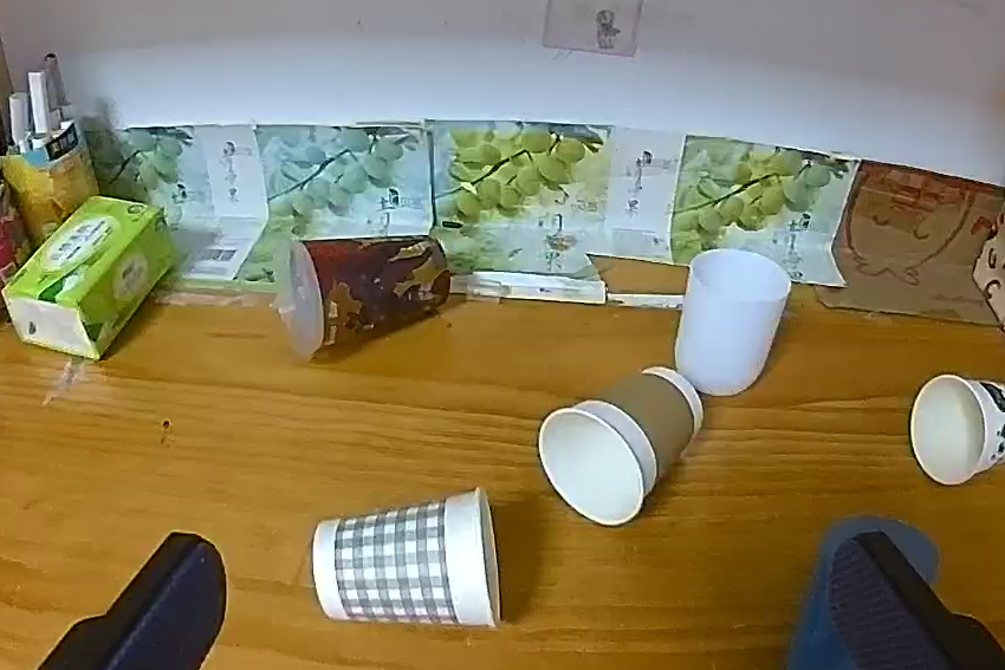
### What is the depth value of the green tissue box?
The green tissue box sits about 47.4 centimeters away.

### Report the depth value at the dark red patterned cup.
Roughly 48.4 centimeters.

